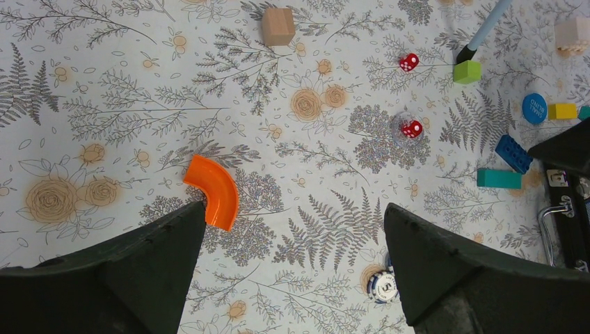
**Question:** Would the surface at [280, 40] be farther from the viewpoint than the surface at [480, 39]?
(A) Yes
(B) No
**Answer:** B

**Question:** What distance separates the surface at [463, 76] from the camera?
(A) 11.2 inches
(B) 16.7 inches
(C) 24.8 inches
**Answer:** B

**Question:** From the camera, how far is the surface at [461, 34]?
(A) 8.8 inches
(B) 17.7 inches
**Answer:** B

